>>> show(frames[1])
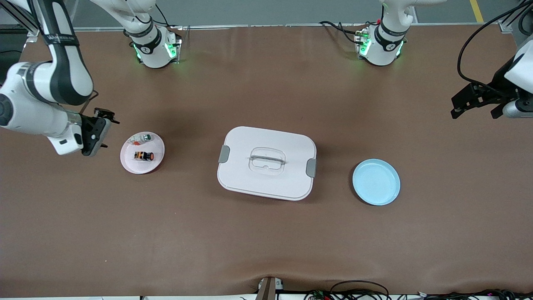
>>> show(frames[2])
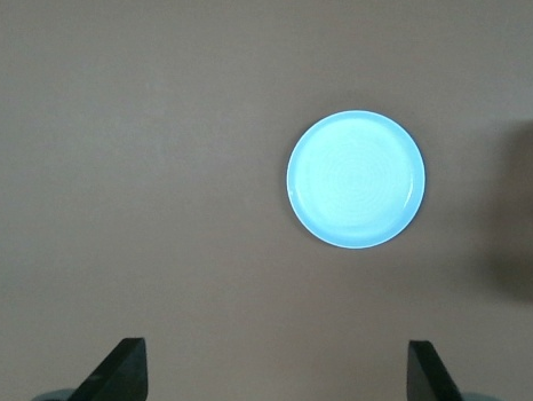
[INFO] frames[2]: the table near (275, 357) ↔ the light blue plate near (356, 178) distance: 28.3 centimetres.
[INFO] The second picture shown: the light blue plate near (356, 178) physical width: 18.9 centimetres.
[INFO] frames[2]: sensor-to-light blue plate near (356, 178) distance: 61.3 centimetres.
